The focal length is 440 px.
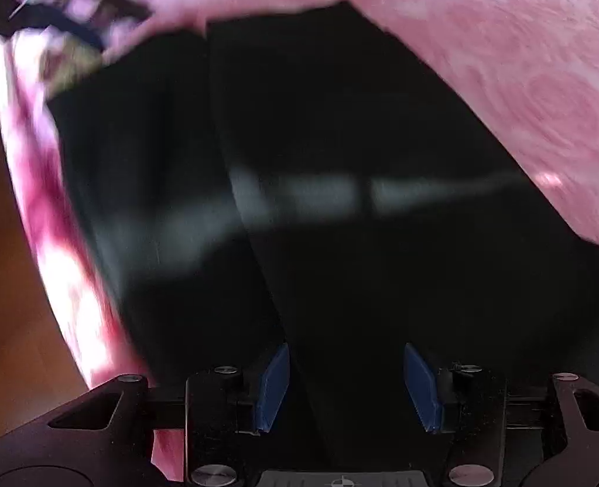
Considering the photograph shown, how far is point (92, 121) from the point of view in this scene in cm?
21.9

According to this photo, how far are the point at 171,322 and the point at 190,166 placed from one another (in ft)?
0.250

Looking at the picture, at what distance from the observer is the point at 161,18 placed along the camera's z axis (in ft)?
0.852

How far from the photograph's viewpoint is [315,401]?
0.168 meters

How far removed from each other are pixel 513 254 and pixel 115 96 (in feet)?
0.754

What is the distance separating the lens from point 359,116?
0.743ft

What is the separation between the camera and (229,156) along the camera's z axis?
210mm

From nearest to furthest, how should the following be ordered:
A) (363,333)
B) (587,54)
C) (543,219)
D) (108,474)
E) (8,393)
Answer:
(108,474) < (363,333) < (543,219) < (587,54) < (8,393)

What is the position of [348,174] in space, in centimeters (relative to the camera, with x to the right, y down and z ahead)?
(2.3, -3.3, 20.8)

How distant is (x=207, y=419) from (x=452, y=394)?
52mm

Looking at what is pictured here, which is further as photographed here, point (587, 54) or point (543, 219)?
point (587, 54)

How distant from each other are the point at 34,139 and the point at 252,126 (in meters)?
0.131

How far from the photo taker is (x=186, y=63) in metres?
0.239

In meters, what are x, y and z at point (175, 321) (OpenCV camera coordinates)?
(-0.053, 0.032, 0.179)

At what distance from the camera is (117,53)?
242mm

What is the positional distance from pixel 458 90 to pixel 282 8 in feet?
0.428

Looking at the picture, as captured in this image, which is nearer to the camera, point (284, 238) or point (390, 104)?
point (284, 238)

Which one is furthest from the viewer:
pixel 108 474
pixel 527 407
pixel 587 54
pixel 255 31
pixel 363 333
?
pixel 587 54

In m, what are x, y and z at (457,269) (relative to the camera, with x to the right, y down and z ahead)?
(0.073, 0.012, 0.193)

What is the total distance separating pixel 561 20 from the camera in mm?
327

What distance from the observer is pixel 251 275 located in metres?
0.190

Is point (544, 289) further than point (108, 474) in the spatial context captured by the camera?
Yes

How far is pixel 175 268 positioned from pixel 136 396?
11.0 centimetres
